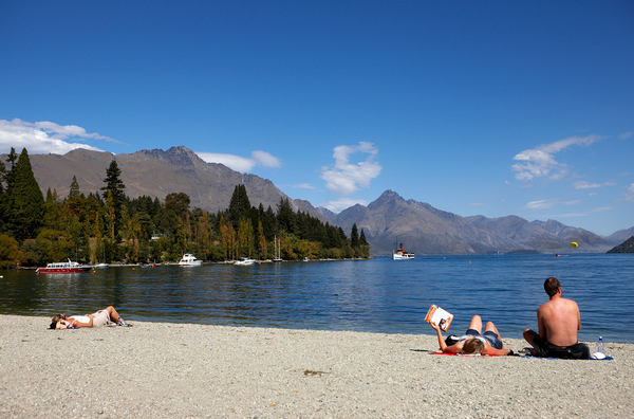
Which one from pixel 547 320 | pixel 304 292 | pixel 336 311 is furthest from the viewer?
pixel 304 292

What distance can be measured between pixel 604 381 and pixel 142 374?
10.8m

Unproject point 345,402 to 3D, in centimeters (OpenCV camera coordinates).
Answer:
(52, 359, 700)

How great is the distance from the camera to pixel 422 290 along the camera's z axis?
43.1 metres

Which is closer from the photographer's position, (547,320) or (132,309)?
(547,320)

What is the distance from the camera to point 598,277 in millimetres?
57250

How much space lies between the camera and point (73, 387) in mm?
8000

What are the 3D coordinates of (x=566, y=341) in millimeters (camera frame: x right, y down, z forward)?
(6834, 3598, 10289)

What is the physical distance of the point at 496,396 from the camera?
287 inches

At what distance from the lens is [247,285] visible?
52094mm

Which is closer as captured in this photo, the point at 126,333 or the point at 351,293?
the point at 126,333

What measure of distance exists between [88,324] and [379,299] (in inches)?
939

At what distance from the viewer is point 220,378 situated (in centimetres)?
889

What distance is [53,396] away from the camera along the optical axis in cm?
738

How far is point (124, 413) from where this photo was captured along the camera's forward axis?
6496 millimetres

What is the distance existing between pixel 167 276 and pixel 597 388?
7234cm

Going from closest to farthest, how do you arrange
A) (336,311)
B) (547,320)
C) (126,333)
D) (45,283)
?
(547,320)
(126,333)
(336,311)
(45,283)

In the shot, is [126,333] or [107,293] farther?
[107,293]

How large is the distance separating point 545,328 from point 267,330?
40.7 feet

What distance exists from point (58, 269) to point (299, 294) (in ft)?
217

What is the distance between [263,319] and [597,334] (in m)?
18.2

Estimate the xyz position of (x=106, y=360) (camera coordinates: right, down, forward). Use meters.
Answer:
(-6.09, 4.35, 10.88)

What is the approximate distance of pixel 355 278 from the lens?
220 ft
